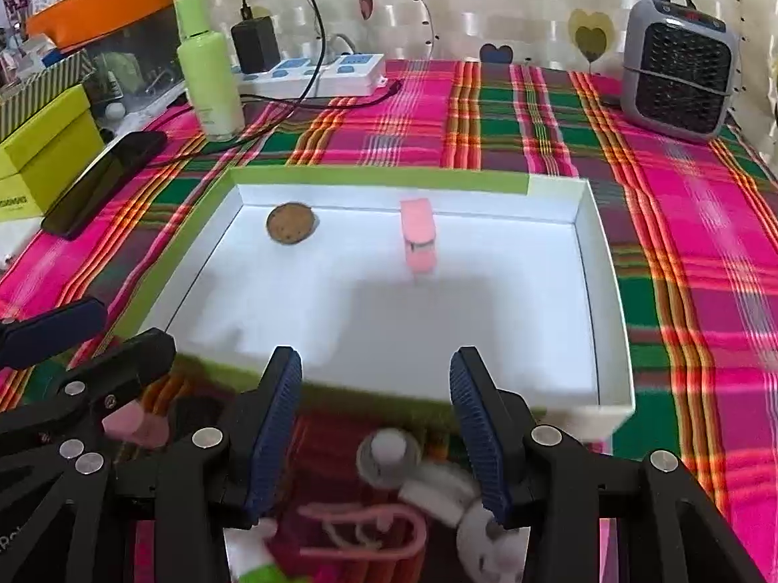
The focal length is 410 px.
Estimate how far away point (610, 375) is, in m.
0.155
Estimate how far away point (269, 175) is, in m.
0.272
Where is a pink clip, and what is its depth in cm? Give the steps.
Position in the image: (417, 218)
Endpoints: (415, 199), (423, 272)
Apparent span = √((423 - 415)² + (272 - 199)²) = 73 px
Actual span ≈ 4.3 cm
Distance from the camera = focal length × actual span / apparent span = 410 × 4.3 / 73 = 24.2 cm
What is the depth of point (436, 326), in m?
0.206
